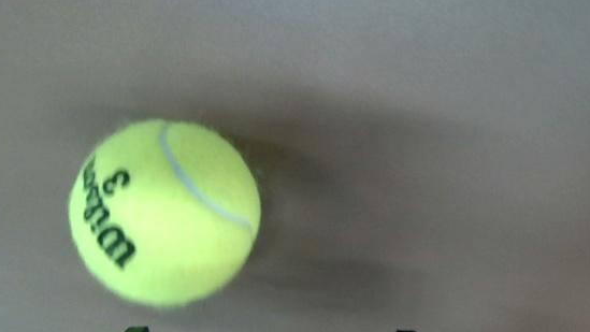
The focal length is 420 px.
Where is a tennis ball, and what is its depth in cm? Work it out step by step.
Pixel: (166, 200)
Edge pixels: (82, 260), (245, 165)
Size in pixels = √((245 − 82)² + (260 − 165)²) = 189 px
Actual size ≈ 6.0 cm
Distance from the camera = focal length × actual size ÷ size in pixels = 420 × 6.0 ÷ 189 = 13.3 cm
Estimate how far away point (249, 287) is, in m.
0.21
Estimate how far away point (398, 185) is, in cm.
18.5
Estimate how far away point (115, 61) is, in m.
0.17
